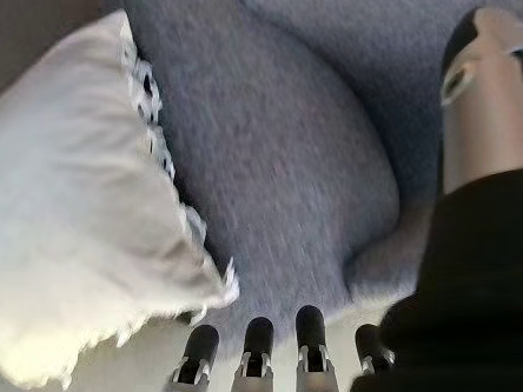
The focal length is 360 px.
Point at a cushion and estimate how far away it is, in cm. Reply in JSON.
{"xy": [70, 240], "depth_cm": 37.5}
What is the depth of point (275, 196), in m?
0.48
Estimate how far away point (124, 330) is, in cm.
45.6
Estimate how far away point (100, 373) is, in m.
0.58
